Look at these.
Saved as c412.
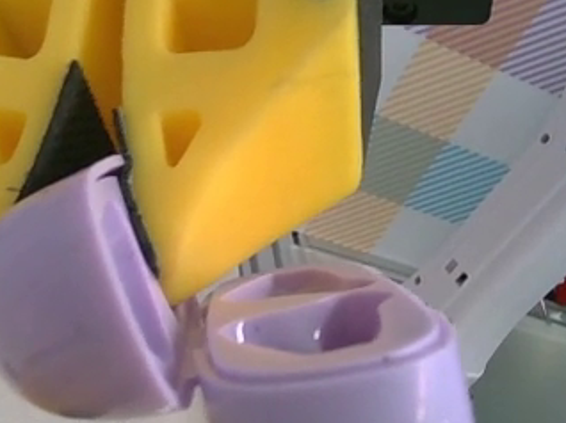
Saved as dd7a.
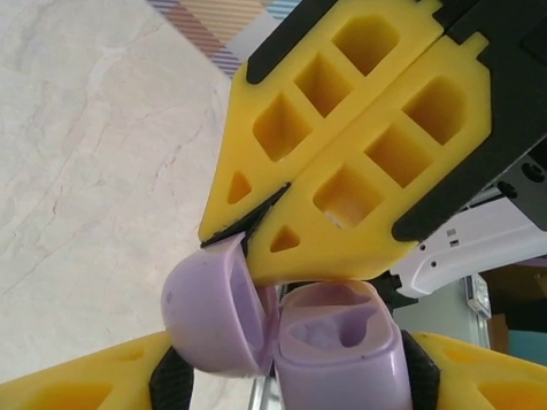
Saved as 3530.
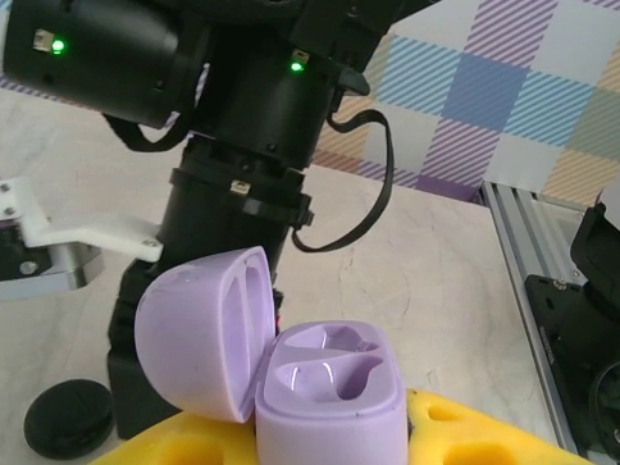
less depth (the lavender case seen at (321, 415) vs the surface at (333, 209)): lavender case seen at (321, 415)
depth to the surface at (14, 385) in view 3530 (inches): 12.9
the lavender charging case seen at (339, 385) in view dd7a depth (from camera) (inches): 2.7
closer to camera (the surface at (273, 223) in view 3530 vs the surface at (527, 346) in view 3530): surface at (273, 223) in view 3530
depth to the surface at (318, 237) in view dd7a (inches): 3.3
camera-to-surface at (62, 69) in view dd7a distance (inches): 16.9
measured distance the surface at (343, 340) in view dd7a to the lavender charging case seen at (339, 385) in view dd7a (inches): 0.4
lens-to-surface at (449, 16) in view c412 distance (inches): 5.5
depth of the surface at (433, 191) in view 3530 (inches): 28.7
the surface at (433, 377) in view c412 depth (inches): 2.2
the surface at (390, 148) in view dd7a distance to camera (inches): 3.4
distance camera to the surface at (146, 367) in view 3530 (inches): 2.6
